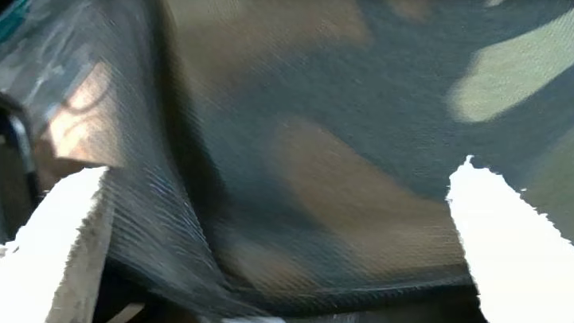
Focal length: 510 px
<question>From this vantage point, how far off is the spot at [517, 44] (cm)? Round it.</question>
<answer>Looks like 39 cm.</answer>
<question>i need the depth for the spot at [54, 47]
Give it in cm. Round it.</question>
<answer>Approximately 67 cm.</answer>
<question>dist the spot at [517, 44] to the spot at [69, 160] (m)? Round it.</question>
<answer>Around 0.51 m, point to point.</answer>
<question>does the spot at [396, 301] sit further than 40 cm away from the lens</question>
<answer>Nope.</answer>
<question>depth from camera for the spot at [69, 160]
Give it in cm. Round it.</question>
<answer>I'd say 64 cm.</answer>
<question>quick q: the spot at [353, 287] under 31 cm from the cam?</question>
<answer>Yep.</answer>
